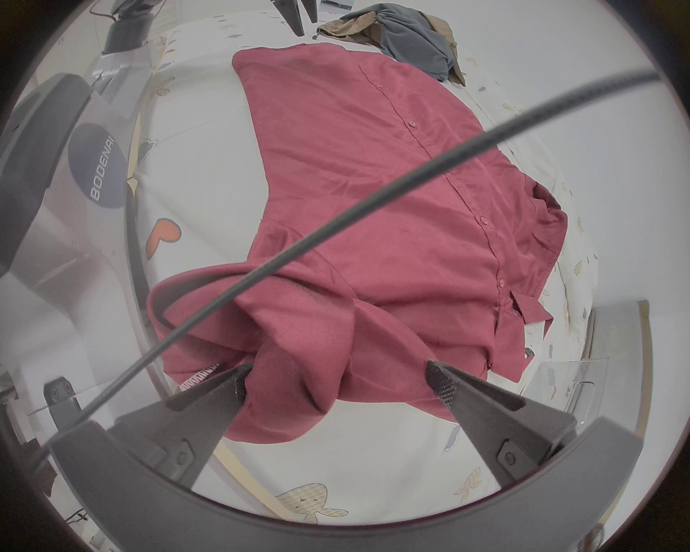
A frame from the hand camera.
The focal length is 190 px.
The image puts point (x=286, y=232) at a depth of 13.6 cm.
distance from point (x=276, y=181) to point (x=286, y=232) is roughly 5.6 cm
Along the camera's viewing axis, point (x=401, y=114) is 22.8 cm out.
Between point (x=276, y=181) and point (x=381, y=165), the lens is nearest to point (x=276, y=181).
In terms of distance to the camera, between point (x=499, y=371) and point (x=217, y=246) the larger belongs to point (x=499, y=371).
